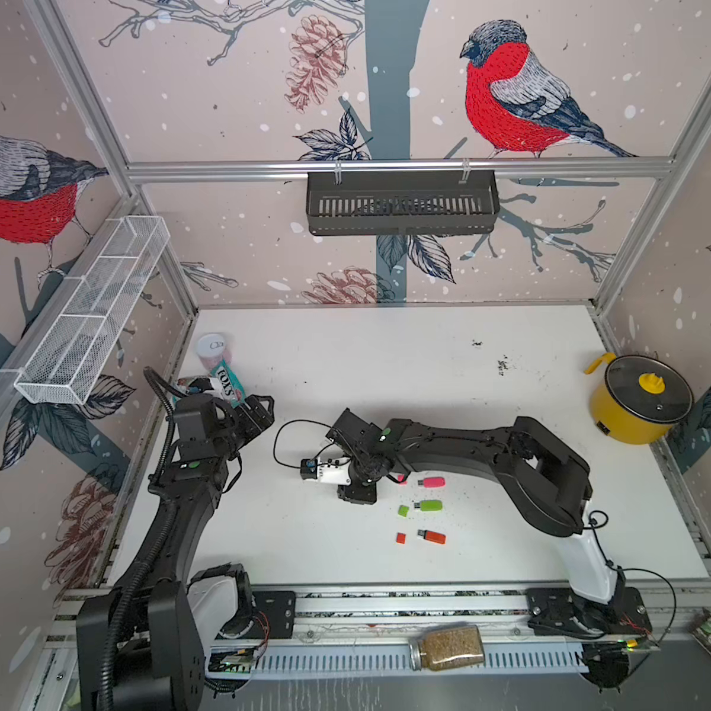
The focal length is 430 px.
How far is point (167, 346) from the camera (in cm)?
118.8
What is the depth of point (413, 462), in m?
0.64
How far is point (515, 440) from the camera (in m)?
0.56
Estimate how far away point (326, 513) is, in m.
0.87
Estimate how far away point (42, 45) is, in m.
0.75
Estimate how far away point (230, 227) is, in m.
1.08
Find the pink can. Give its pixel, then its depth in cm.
(213, 349), 107.5 cm
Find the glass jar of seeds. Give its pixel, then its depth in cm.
(448, 647), 67.7 cm
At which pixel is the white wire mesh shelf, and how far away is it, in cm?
(90, 308), 80.0 cm
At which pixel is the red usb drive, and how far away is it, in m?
(423, 533), 0.833 m
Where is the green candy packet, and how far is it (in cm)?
(237, 386), 103.6 cm
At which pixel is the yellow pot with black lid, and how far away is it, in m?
(637, 399), 0.925 m
